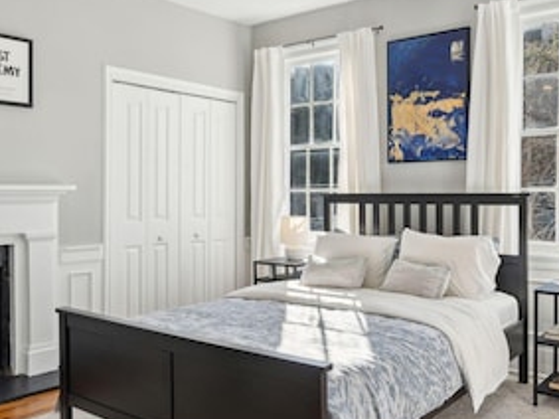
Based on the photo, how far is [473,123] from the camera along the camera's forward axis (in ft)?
13.6

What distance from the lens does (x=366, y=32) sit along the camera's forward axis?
481cm

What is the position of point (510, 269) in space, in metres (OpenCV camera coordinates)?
(1.56, 0.40, 3.88)

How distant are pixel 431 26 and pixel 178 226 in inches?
106

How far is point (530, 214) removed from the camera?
402 centimetres

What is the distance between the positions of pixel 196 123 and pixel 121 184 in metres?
0.93

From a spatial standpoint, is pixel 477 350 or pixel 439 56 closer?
pixel 477 350

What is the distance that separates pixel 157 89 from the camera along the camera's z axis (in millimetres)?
5202

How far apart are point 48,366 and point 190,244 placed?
1511 millimetres

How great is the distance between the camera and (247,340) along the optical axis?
9.33ft

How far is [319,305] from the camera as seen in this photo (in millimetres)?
3494

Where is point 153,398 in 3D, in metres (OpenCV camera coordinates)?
(-0.54, 0.84, 2.80)

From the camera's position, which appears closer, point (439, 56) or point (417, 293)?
point (417, 293)

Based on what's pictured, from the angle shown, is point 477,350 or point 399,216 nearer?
point 477,350

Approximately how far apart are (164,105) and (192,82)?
36cm

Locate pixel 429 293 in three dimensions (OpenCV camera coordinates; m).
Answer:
(0.92, 0.51, 3.57)

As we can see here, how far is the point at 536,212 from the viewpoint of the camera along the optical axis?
13.2ft

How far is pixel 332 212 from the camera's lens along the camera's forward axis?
5001mm

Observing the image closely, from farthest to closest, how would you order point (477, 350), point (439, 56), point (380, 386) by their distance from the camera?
point (439, 56) > point (477, 350) > point (380, 386)

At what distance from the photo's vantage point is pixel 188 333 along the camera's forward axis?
110 inches

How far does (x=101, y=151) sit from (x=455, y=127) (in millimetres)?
2699

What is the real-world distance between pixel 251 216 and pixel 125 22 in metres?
2.04

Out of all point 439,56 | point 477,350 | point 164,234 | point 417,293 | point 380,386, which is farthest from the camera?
point 164,234
